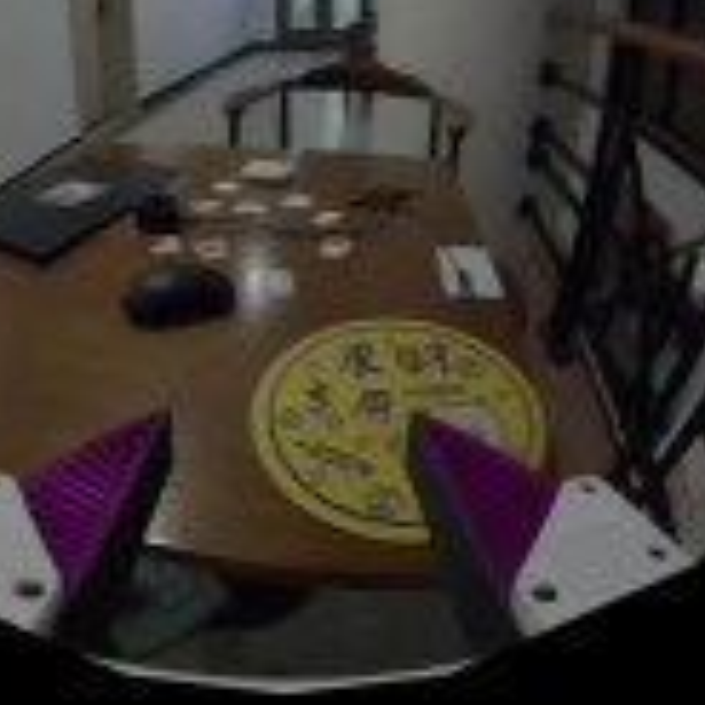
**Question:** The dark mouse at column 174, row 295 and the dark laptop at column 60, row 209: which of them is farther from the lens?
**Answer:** the dark laptop

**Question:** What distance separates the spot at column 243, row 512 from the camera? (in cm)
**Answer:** 30.3 cm

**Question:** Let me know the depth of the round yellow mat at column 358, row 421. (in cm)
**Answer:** 37.0 cm

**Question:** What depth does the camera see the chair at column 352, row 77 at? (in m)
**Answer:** 1.335 m

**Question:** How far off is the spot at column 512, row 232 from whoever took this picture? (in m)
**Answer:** 1.770 m

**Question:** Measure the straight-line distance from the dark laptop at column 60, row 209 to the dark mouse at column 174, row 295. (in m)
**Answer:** 0.300 m

